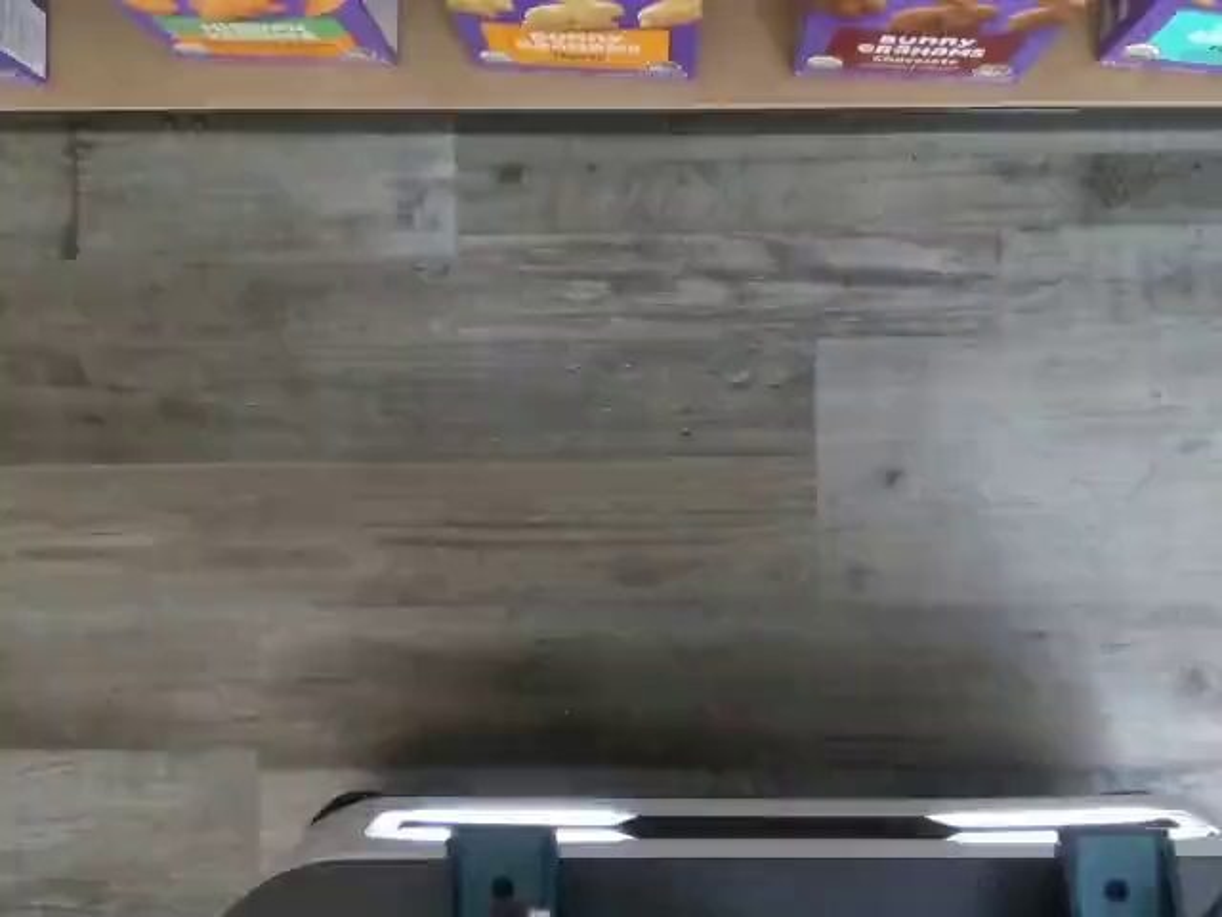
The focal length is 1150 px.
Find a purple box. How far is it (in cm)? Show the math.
Position in the image: (600, 37)
Opposite edges: (463, 39), (699, 39)
Size in the image = 699 - 463 = 236 px
Actual size ~ 13.7 cm
Depth = focal length * actual size / size in the image = 1150 * 13.7 / 236 = 66.8 cm
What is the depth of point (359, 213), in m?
0.797
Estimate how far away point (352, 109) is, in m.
0.731
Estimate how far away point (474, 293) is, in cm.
79.5
